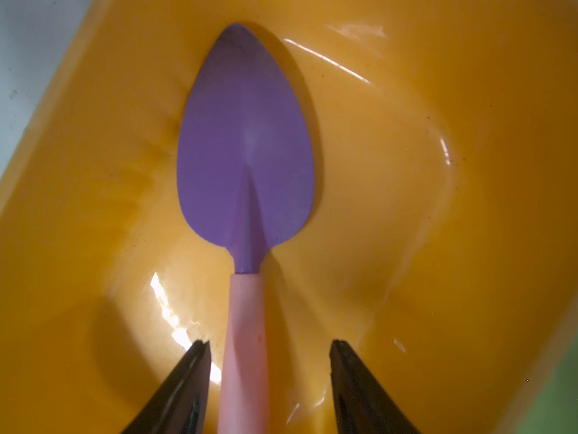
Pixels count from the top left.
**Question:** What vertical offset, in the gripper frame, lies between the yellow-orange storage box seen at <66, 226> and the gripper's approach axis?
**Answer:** 1.6 in up.

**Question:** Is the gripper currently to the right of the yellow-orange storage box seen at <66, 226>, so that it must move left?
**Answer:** Yes.

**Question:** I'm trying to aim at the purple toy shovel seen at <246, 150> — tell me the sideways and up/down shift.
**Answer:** 0.3 in left, 2.4 in up.

